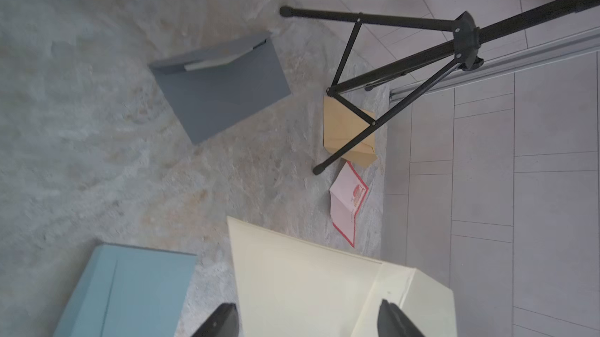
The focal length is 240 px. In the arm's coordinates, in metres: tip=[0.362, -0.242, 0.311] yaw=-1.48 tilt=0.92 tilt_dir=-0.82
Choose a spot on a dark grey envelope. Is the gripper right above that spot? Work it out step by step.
Dark grey envelope: pixel (222, 91)
Where the gripper would land: (142, 227)
Gap right in the image ≈ 0.098 m
Gap up in the image ≈ 0.190 m
Image right, in the arm's axes = (cos(yaw), sin(yaw)) = (cos(-1.48), sin(-1.48)) = (0.091, -0.996)
Image up, in the arm's axes = (-sin(yaw), cos(yaw)) = (0.996, 0.091)
Move = gap right * image right + gap up * image up = 0.098 * (0.091, -0.996) + 0.190 * (0.996, 0.091) = (0.198, -0.080) m
New position = tip + move = (0.362, -0.242) + (0.198, -0.080) = (0.560, -0.322) m
Length of the move = sqrt(0.198^2 + (-0.080)^2) = 0.214 m
Lined up (within 0.02 m)? 0.214 >= 0.02, so no
